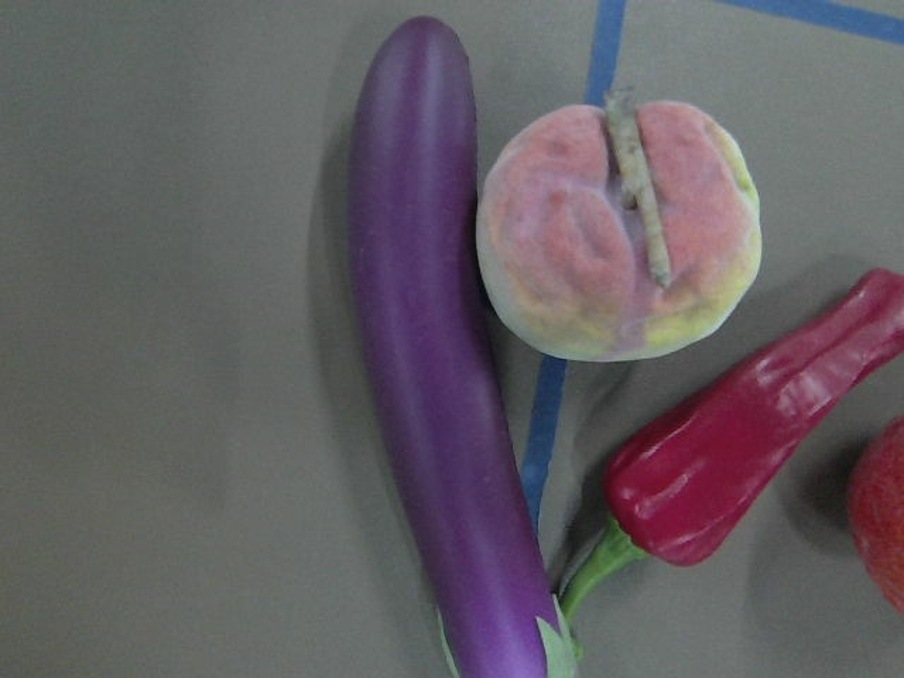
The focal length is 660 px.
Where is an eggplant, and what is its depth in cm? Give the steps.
Pixel: (413, 163)
Edges: (367, 368), (491, 346)
Span in the image = sqrt((491 - 367)**2 + (368 - 346)**2) = 126 px
Real span ~ 3.9 cm
Distance from the camera = focal length * real span / span in the image = 660 * 3.9 / 126 = 20.4 cm
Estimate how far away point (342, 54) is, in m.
0.225
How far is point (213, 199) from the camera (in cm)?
22.0
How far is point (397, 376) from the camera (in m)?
0.194
